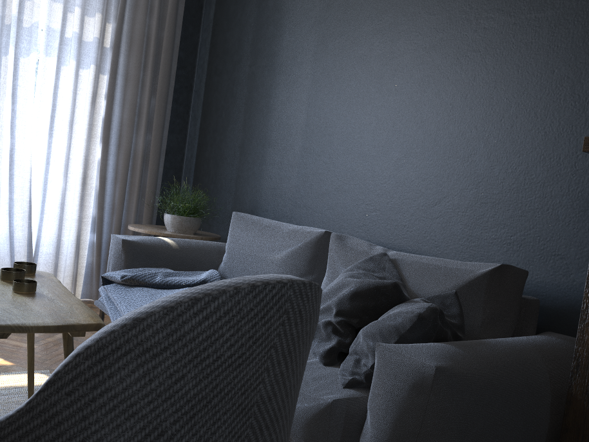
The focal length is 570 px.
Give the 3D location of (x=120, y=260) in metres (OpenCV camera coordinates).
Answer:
(-0.91, 0.21, 2.98)

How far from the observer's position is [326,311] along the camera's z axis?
1866mm

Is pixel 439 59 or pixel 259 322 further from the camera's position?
pixel 439 59

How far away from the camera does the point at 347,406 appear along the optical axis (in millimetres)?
1516

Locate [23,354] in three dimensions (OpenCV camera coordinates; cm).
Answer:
(-130, 64, 270)

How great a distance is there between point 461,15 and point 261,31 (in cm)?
166

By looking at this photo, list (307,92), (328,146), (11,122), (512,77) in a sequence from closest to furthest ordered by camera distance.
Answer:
1. (512,77)
2. (328,146)
3. (307,92)
4. (11,122)

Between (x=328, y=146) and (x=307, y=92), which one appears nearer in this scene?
(x=328, y=146)

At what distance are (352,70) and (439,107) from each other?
0.65m

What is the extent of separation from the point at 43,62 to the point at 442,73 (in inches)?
103

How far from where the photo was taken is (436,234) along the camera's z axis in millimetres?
2430

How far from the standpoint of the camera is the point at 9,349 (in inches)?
108

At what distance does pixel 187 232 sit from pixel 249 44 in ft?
4.46

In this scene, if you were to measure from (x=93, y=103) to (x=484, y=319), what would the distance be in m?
3.07

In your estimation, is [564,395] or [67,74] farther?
[67,74]

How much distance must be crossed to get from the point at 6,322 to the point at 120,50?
10.1ft

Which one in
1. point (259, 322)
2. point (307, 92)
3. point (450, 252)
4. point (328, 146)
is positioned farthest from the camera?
point (307, 92)

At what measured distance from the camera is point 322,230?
259 cm

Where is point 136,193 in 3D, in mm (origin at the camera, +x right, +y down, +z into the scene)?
(-1145, -200, 4112)

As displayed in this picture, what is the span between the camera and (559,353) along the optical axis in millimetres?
1670

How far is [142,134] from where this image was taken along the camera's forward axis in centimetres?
410

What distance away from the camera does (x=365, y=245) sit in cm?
240

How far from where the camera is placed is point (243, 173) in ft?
12.4
